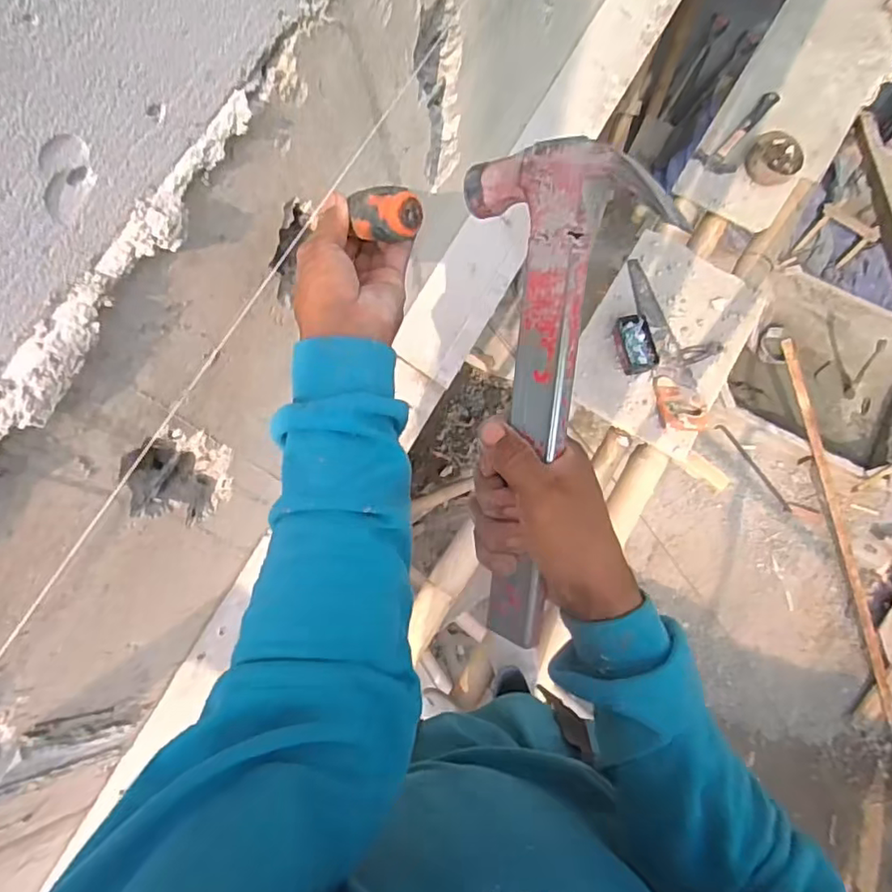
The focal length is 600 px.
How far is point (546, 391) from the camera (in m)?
0.328
